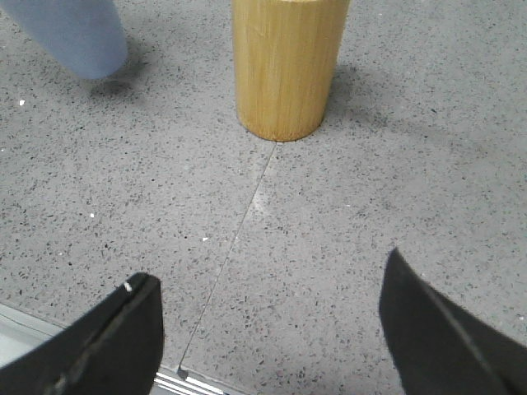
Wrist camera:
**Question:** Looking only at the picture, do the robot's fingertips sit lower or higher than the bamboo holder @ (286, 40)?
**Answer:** lower

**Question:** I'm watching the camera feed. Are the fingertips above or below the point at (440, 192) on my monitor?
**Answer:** below

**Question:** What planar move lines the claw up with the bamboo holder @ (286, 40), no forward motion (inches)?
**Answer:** 0.5 right, 2.7 up

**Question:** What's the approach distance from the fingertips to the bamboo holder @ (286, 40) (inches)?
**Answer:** 7.2

